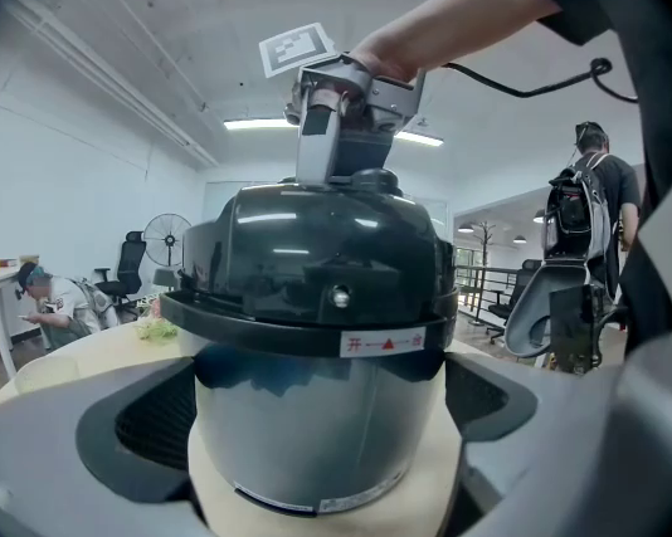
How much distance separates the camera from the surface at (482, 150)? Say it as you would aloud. Three hundred thirteen centimetres.
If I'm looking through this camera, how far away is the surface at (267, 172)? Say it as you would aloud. Three hundred sixty-three centimetres.
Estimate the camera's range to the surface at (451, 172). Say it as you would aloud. Three hundred ninety-seven centimetres.
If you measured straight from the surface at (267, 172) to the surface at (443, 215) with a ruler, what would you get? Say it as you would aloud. Four hundred ten centimetres.
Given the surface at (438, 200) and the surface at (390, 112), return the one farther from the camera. The surface at (438, 200).
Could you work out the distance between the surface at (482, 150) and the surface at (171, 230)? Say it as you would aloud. Six hundred nine centimetres.
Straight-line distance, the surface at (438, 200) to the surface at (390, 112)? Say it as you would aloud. Four hundred seventy-nine centimetres.
